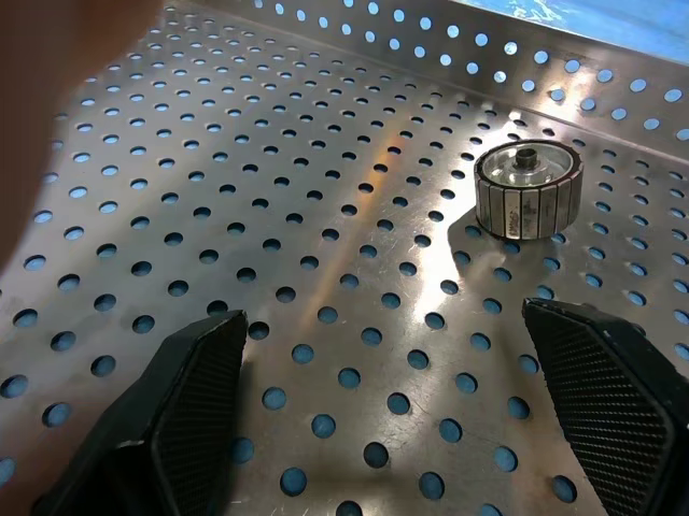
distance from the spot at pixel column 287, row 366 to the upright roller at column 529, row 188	0.10 meters
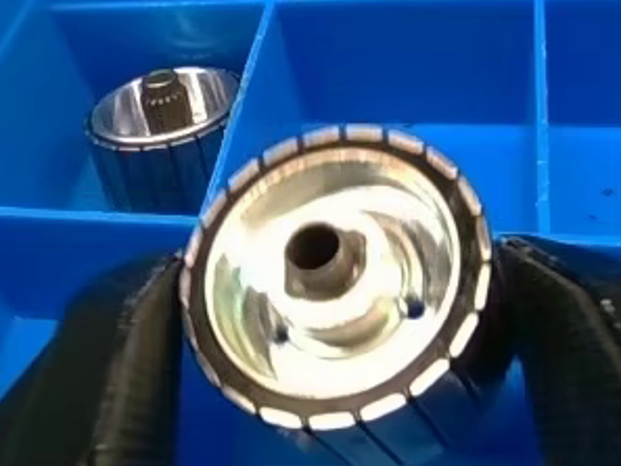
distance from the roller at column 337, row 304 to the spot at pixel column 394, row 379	0.01 meters
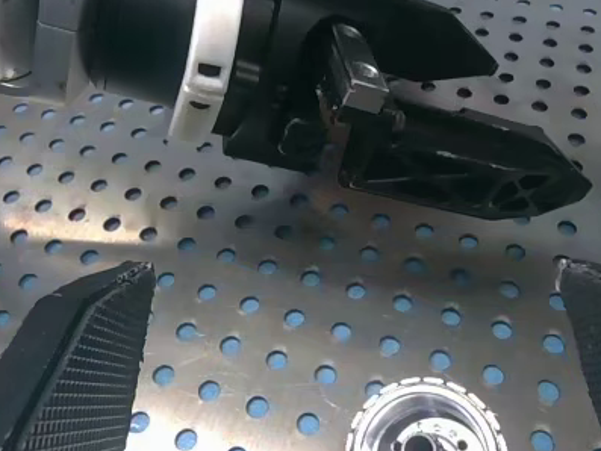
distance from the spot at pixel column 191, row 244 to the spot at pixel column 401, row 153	0.09 meters
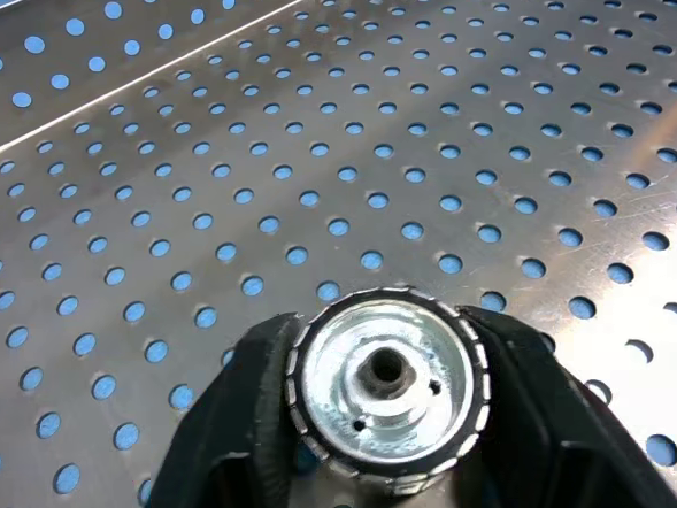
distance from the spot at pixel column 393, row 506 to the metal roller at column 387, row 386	0.03 meters
